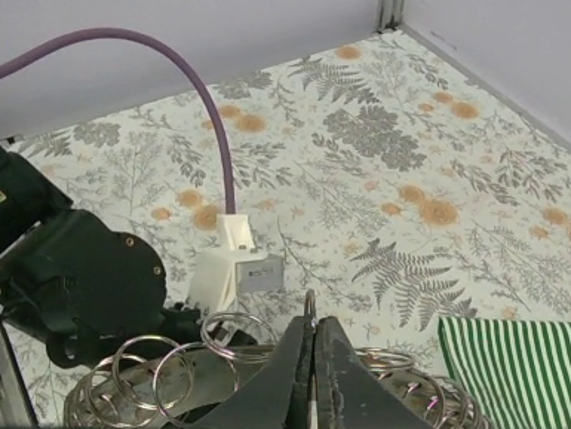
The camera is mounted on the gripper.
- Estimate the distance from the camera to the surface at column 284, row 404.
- 3.4 in
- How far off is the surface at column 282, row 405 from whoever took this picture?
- 3.4 in
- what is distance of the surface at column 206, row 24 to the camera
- 34.5 in
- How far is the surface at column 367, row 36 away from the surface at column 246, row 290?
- 29.4 in
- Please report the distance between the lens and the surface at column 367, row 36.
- 41.0 in
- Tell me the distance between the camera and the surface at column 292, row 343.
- 4.7 in
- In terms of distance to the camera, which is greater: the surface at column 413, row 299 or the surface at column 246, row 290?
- the surface at column 413, row 299
